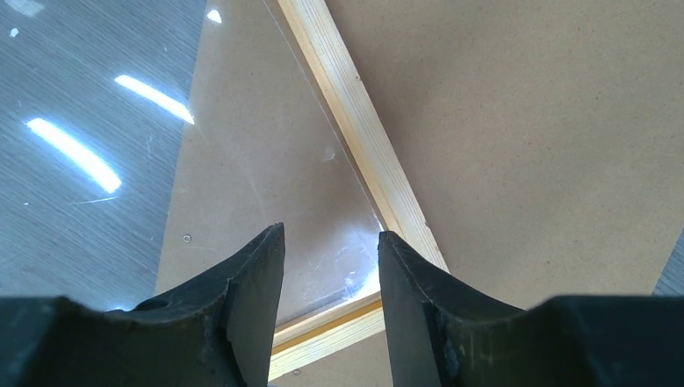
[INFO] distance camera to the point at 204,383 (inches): 2.5
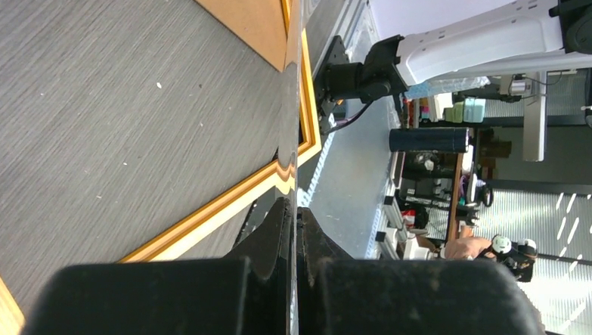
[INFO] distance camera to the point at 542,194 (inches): 154.9
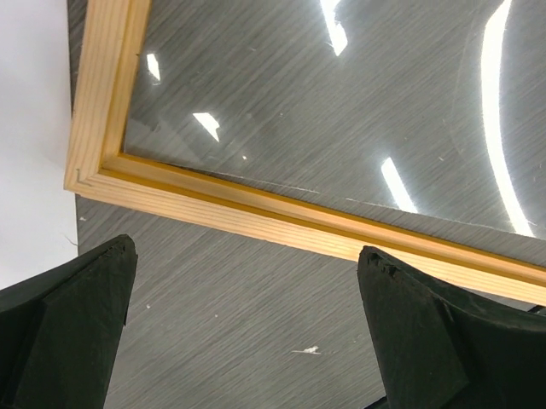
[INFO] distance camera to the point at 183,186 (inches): 7.8
